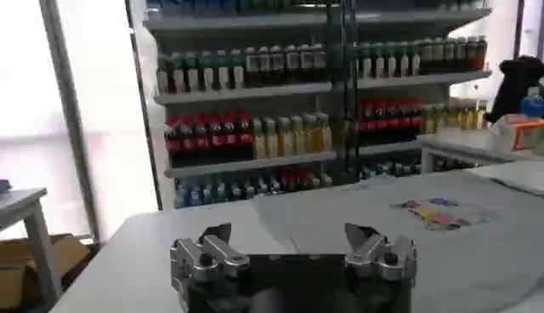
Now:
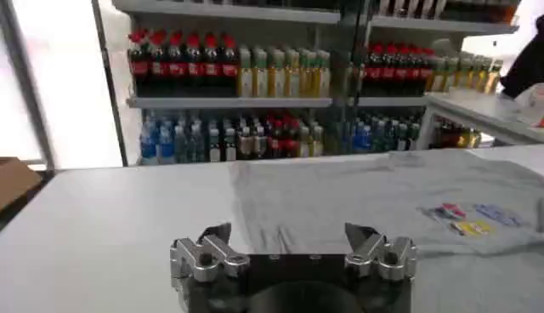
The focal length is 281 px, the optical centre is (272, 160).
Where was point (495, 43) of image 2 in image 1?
[476, 87]
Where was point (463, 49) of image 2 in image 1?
[451, 95]
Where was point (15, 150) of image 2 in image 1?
[70, 228]
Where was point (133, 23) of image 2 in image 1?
[169, 112]
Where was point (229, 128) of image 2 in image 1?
[249, 186]
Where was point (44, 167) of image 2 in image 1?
[92, 240]
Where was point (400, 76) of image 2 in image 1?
[394, 126]
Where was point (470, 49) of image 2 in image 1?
[456, 95]
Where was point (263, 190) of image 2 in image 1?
[270, 214]
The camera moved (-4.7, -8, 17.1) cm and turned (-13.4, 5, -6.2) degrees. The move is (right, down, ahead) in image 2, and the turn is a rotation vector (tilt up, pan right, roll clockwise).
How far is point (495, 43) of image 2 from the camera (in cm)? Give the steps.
In image 1: (476, 87)
Lens distortion: small
With the camera's turn undone = (476, 87) rotated by (13.4, -5, 6.2) degrees = (465, 41)
Parallax in x = 465 - 495 = -30 px
Pixels from centre = 465 - 272 = 193 px
Depth = (focal length × move right - pixels from centre × move ahead) / parallax = (281 × (-4.7) - 193 × 17.1) / (-30) = (-1320.7 - 3300.3) / (-30) = -4621 / (-30) = 154.0 cm
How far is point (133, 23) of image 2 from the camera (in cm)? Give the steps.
In image 1: (169, 112)
Lens distortion: small
With the camera's turn undone = (169, 112) rotated by (13.4, -5, 6.2) degrees = (141, 23)
Parallax in x = 141 - 133 = 8 px, too small to triangulate
Depth by eye ≈ 132.6 cm
